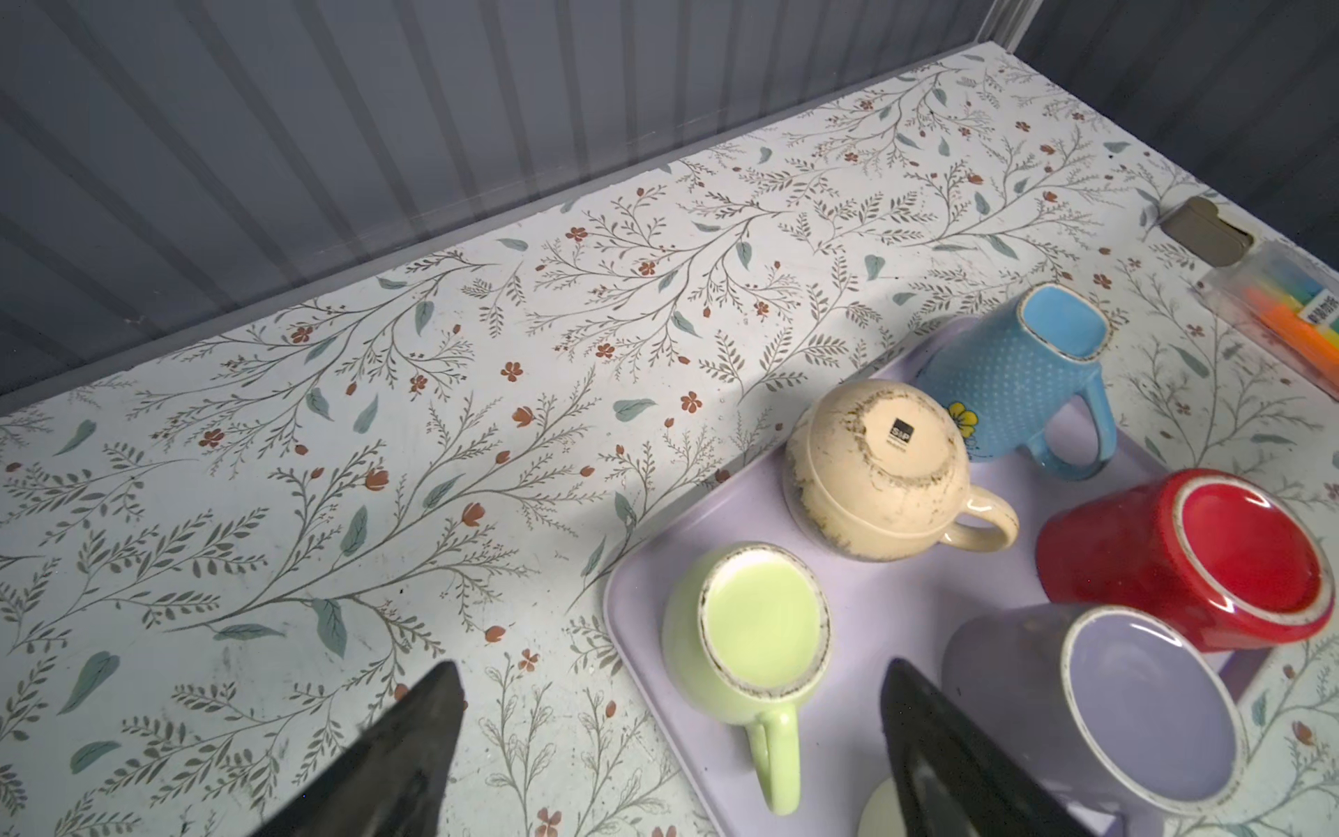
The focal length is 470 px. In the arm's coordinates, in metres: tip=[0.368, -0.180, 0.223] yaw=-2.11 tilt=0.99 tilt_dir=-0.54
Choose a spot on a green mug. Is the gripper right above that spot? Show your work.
Green mug: pixel (754, 637)
Spot straight below the gripper: (667, 702)
Gap right in the picture ≈ 0.037 m
Gap up in the picture ≈ 0.021 m
Picture right, in the arm's axes = (cos(yaw), sin(yaw)) = (cos(-2.11), sin(-2.11)) = (-0.513, -0.858)
Picture up, in the arm's axes = (-sin(yaw), cos(yaw)) = (0.858, -0.513)
Move = gap right * picture right + gap up * picture up = 0.037 * (-0.513, -0.858) + 0.021 * (0.858, -0.513) = (-0.001, -0.043) m
Target = tip + move = (0.368, -0.180) + (-0.001, -0.043) = (0.367, -0.223) m
Distance to move = sqrt((-0.001)^2 + (-0.043)^2) = 0.043 m
Lined up (within 0.02 m)? 0.043 >= 0.02, so no
